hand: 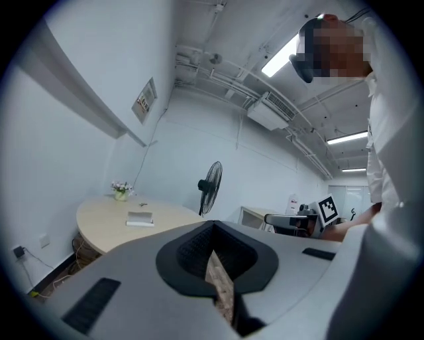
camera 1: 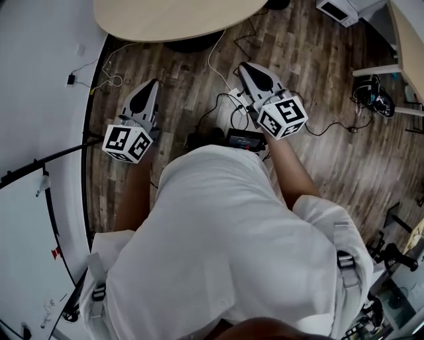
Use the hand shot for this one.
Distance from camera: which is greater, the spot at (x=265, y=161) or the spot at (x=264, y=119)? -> Measured from the camera, the farther of the spot at (x=265, y=161) and the spot at (x=264, y=119) is the spot at (x=265, y=161).
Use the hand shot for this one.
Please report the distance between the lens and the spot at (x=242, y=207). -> The picture puts the spot at (x=242, y=207) at a depth of 2.2m.
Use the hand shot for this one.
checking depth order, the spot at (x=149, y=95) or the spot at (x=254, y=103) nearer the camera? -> Between the spot at (x=149, y=95) and the spot at (x=254, y=103), the lens is nearest to the spot at (x=149, y=95).
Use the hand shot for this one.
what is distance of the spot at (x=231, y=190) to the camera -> The spot at (x=231, y=190) is at a depth of 2.2m.
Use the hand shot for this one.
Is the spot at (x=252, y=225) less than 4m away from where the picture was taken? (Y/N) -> Y
